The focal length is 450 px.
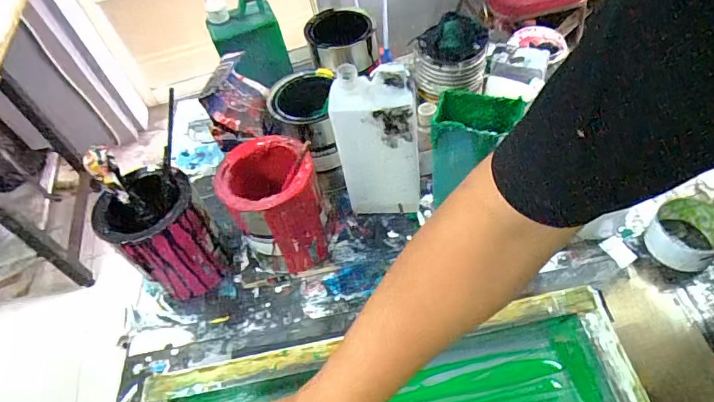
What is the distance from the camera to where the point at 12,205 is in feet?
5.282

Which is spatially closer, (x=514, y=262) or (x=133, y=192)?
(x=514, y=262)

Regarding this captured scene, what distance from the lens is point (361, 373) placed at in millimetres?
356

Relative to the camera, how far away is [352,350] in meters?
0.366

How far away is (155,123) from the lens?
7.263 ft

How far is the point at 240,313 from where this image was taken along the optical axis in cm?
59.2

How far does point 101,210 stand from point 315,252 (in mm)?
247

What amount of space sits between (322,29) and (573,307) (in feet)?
1.762

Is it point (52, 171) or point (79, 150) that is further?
point (79, 150)

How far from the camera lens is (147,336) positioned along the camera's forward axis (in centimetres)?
59.4

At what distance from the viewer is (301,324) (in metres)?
0.571

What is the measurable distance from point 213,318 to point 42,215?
1386 mm

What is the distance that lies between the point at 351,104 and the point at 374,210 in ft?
0.608

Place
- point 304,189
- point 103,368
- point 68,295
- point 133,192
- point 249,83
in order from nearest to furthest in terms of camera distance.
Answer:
point 304,189
point 133,192
point 249,83
point 103,368
point 68,295

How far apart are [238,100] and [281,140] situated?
3.89 inches

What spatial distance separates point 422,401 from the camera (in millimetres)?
490

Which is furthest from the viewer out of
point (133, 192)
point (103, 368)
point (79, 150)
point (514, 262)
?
point (79, 150)

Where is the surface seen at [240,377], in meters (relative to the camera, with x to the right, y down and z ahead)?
(-0.122, 0.187, 0.502)

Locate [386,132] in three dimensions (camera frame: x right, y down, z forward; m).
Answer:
(0.034, -0.078, 0.504)

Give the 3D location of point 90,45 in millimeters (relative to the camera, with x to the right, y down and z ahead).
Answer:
(-1078, -639, 1909)

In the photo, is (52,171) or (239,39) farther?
(52,171)

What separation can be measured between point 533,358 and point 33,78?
190.4cm

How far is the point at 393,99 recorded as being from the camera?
0.485 metres
